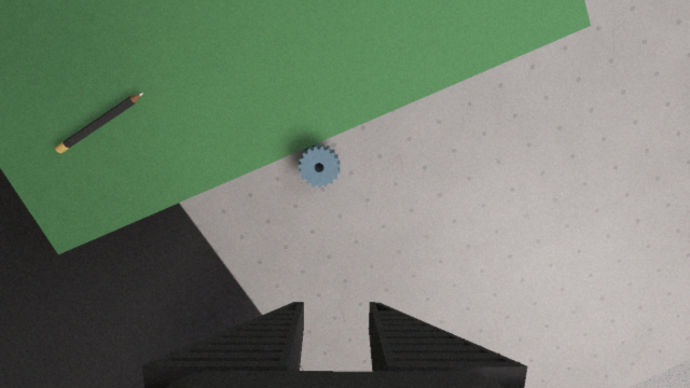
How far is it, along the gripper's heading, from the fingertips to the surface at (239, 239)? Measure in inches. ~10.3 inches
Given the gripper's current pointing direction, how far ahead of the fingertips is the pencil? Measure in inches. ~9.9 inches
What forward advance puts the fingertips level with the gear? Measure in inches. ~9.3 inches
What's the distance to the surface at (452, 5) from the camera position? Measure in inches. ~14.0 inches
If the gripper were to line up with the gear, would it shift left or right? left
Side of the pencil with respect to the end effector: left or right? left
